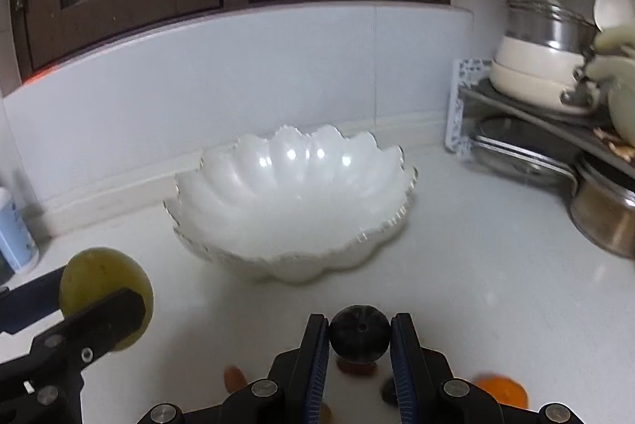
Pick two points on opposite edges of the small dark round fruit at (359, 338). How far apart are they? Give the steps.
Physical span ≈ 2.1 cm
Endpoints: (359, 305), (359, 362)
Span in the image = 362 - 305 = 57 px
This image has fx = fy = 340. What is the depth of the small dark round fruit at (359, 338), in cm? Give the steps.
Distance = focal length × physical span / span in the image = 340 × 2.1 / 57 = 12.5 cm
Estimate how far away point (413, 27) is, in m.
0.459
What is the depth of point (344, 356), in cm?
11.7
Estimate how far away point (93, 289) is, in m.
0.104
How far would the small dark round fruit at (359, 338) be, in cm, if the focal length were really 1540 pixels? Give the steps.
Distance = focal length × physical span / span in the image = 1540 × 2.1 / 57 = 56.7 cm
